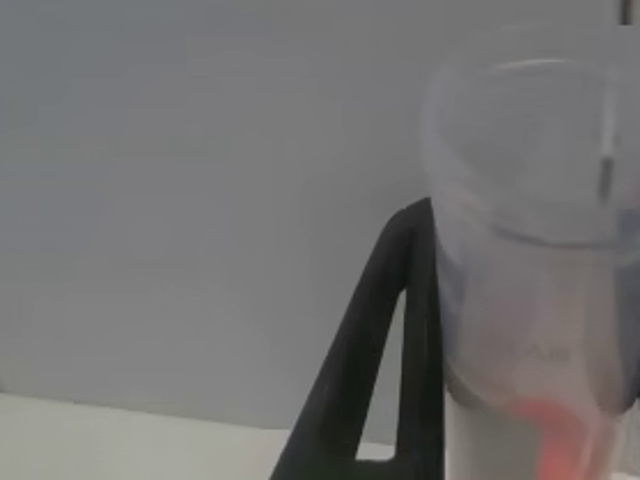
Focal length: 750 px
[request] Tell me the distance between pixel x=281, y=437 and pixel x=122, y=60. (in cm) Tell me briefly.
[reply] Just about 25.1 cm.
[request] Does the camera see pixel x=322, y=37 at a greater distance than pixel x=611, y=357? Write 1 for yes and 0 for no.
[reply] 1
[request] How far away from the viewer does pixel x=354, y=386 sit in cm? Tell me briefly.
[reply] Maybe 8.9 cm.
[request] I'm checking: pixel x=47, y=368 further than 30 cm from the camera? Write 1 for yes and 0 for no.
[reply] 1
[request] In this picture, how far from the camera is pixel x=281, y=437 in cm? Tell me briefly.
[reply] It's 48.4 cm away.
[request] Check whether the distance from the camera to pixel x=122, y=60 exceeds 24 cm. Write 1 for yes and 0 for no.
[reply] 1
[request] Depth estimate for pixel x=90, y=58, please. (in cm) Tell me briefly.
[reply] Somewhere near 35.4 cm.
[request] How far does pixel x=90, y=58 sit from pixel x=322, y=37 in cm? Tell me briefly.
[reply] About 11.0 cm apart.
